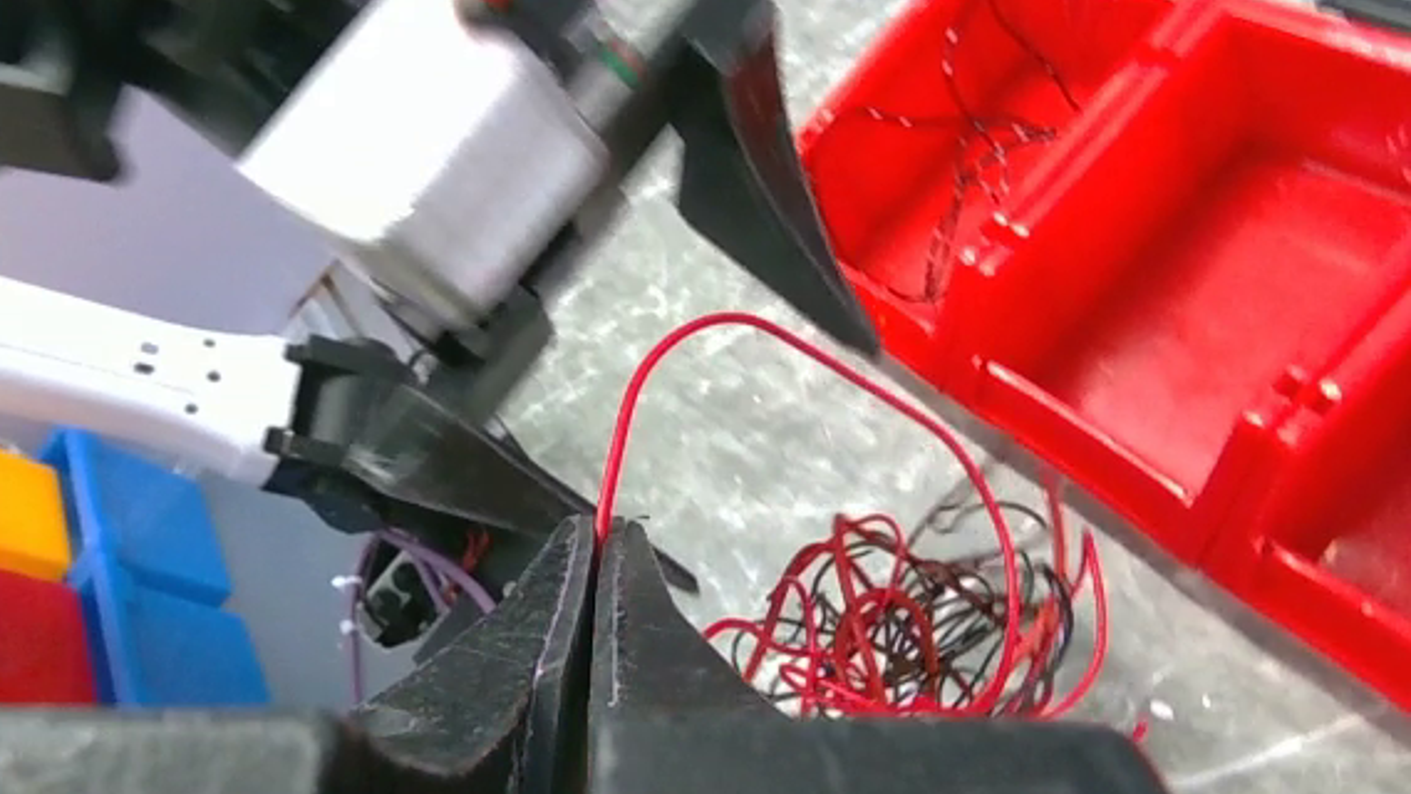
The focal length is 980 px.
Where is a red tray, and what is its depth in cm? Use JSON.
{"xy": [1171, 269], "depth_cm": 41.4}
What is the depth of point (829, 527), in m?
0.46
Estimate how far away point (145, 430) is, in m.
0.45
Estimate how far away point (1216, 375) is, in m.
0.39
